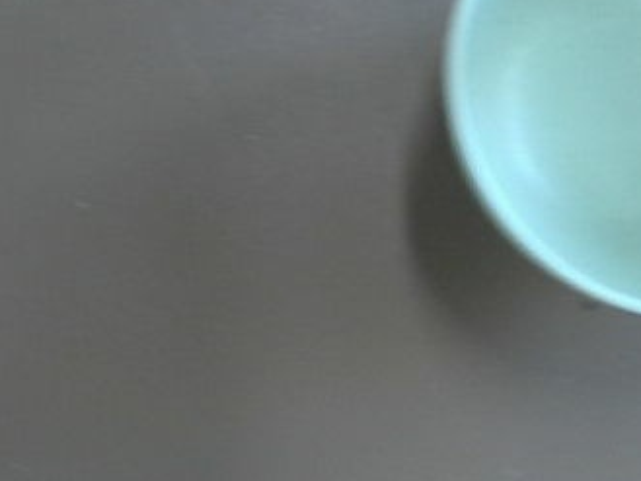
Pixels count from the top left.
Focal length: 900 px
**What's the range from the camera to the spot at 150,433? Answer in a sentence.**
The depth of the spot at 150,433 is 291 mm.

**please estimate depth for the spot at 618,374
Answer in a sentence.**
The spot at 618,374 appears at a camera distance of 300 mm.

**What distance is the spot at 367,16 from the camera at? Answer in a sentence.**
From where the picture was taken, the spot at 367,16 is about 303 mm away.

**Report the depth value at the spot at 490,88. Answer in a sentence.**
The spot at 490,88 sits 279 mm from the camera.

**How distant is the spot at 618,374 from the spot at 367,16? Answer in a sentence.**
Taking depth into account, the spot at 367,16 and the spot at 618,374 are 145 mm apart.

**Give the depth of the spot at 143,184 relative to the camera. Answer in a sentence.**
Relative to the camera, the spot at 143,184 sits at a depth of 296 mm.

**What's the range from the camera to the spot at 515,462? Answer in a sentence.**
The estimated depth of the spot at 515,462 from the camera is 296 mm.

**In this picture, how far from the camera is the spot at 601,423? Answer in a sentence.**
The estimated depth of the spot at 601,423 from the camera is 298 mm.

